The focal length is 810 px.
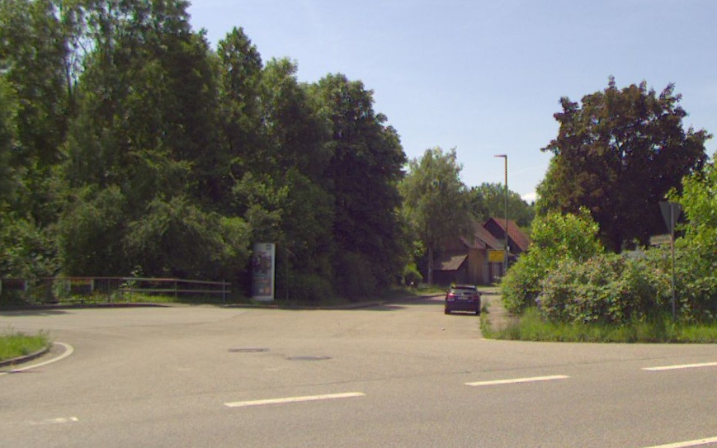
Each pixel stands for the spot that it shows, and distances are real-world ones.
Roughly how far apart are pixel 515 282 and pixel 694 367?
22.6 metres

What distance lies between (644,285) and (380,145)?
4460 cm

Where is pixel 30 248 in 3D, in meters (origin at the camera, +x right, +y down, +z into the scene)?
(-19.75, 1.50, 51.57)

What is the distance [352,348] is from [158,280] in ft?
84.4

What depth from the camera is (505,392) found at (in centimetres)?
875

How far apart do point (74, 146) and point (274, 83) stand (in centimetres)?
1262

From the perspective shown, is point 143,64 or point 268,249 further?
point 143,64

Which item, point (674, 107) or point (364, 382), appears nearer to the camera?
point (364, 382)

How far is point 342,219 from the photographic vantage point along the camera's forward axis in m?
57.8

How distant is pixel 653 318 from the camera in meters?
17.9

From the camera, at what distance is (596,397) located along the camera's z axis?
327 inches

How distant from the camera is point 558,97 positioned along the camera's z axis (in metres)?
49.7

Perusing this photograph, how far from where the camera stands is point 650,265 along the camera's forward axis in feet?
61.9

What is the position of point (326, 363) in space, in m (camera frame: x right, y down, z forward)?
(-0.43, 1.88, 11.42)

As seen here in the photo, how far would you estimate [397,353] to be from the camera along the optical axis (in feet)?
42.3

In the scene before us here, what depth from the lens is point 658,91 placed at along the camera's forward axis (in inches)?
1801

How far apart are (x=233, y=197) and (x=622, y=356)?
3340cm

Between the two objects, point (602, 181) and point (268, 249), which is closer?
point (268, 249)

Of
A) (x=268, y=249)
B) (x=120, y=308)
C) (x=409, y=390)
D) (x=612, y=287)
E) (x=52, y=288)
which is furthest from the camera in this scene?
(x=268, y=249)

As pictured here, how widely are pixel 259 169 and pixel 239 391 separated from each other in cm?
3618

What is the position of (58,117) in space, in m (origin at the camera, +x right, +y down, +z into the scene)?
(-16.41, -5.63, 47.11)

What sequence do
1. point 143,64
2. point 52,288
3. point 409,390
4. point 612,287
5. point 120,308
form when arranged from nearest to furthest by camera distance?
point 409,390, point 612,287, point 120,308, point 52,288, point 143,64

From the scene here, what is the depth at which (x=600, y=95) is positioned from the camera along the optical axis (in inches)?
1797
